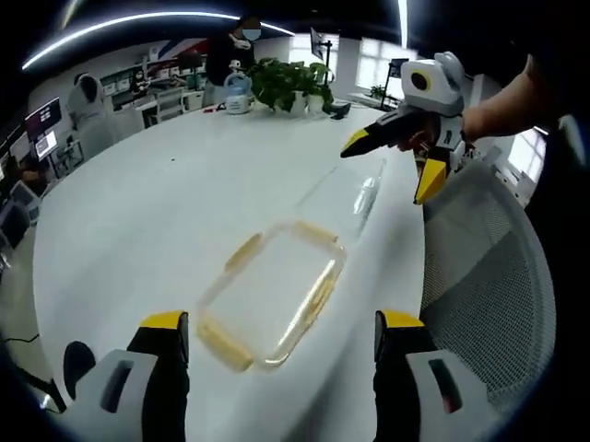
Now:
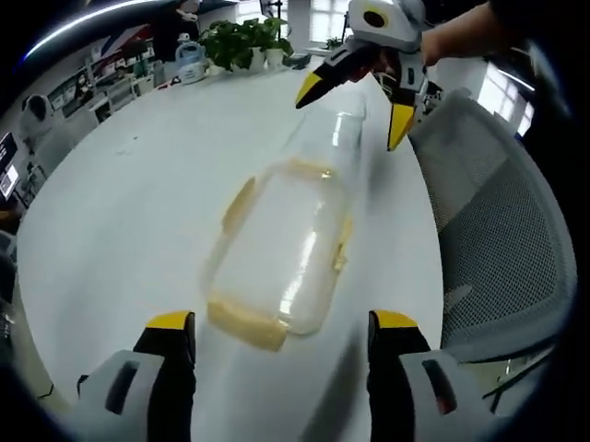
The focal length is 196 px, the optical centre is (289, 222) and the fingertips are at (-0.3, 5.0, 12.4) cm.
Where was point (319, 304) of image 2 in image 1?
[284, 347]
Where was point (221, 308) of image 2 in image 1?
[207, 328]
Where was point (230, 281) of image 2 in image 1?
[221, 311]
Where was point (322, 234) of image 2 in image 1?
[306, 293]
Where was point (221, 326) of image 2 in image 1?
[203, 340]
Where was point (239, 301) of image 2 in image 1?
[224, 327]
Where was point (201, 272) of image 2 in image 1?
[200, 296]
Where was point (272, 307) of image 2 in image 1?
[248, 339]
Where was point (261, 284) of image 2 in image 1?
[245, 320]
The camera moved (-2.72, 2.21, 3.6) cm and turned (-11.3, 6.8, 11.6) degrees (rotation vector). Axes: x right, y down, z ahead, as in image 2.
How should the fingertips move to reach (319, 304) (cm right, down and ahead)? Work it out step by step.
Match in image 1: (284, 347)
Lens distortion: noticeable, but triangulation still works here
Corrected for the turn = (284, 347) rotated by (11.3, -6.8, -11.6) degrees = (282, 299)
Parallax in x = 282 − 319 = -37 px
Pixels from centre = 282 − 289 = -7 px
Depth = (focal length × move right − pixels from centre × move ahead) / parallax = (196 × (-2.72) − (-7) × 3.6) / (-37) = (-533.12 − (-25.2)) / (-37) = -507.92 / (-37) = 13.7 cm
Right of the camera ≈ 2.2 cm
Down from the camera ≈ 6.2 cm
From the fingertips = (right, down, depth) − fingertips = (2.2, 6.2, 13.7) − (-0.3, 5.0, 12.4) = (2.5, 1.2, 1.3) cm
Between the fingers? maybe
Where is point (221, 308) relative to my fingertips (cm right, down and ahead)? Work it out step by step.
Match in image 1: (207, 328)
Lens distortion: too large to triangulate
Depth ≈ 14.0 cm
Right of the camera ≈ -5.5 cm
Down from the camera ≈ 7.0 cm
From the fingertips = (right, down, depth) − fingertips = (-5.5, 7.0, 14.0) − (-0.3, 5.0, 12.4) = (-5.2, 2.0, 1.6) cm
Between the fingers? no
